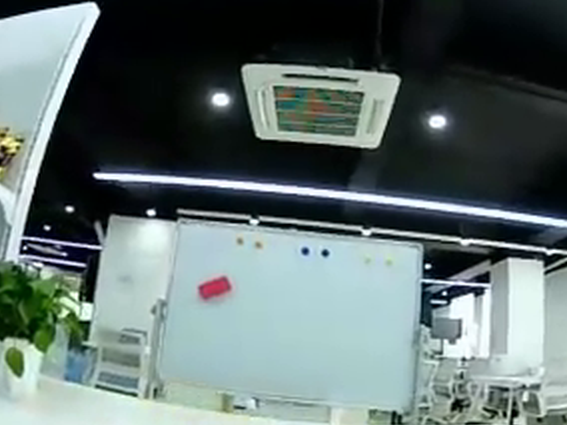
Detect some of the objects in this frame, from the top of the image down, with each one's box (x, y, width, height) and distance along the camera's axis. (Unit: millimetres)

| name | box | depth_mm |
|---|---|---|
| ceiling air conditioner | [242, 64, 157, 86] | 2666 |
| whiteboard | [158, 221, 263, 190] | 1404 |
| computer monitor | [429, 317, 32, 26] | 5411 |

